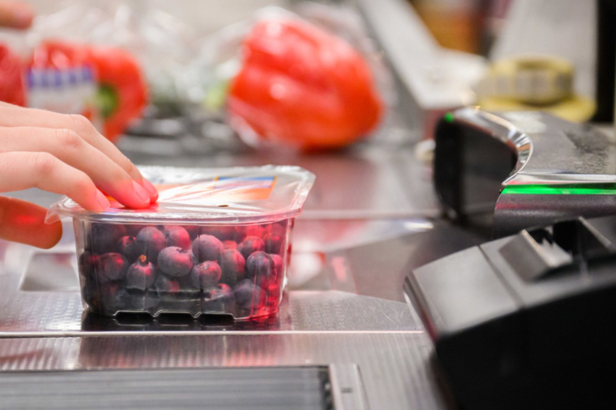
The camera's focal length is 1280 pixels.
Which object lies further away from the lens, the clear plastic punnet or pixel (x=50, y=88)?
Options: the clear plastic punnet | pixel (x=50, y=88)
pixel (x=50, y=88)
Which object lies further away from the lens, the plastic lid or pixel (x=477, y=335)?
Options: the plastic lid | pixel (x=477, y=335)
the plastic lid
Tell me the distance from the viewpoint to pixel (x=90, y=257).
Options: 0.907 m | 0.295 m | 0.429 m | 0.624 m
0.624 m
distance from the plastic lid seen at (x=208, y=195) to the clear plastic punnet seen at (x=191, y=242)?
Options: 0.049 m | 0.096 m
0.049 m
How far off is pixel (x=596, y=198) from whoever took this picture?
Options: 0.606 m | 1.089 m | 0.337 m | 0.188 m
0.606 m
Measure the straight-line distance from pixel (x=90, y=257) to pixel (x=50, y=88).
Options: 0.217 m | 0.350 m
0.350 m
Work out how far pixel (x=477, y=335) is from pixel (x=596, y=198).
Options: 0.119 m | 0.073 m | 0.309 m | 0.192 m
0.119 m
